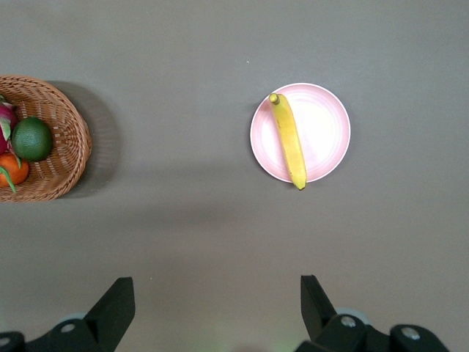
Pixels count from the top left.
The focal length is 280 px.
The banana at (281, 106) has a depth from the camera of 50.7 cm.
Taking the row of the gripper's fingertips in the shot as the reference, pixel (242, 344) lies below it.
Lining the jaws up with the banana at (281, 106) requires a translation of 9.4 cm to the right and 14.5 cm up.
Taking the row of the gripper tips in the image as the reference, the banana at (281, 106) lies above it.
